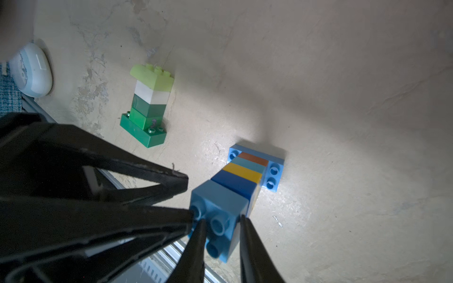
Relative to the jaws, the side-to-side position of the light blue top brick at (220, 203) is 0.2cm left.
Measured in the wrist cam image, the light blue top brick at (220, 203)'s vertical distance from the end effector's aim line is 1.9cm up.
The estimated depth of the light blue top brick at (220, 203) from the camera is 8.8cm.
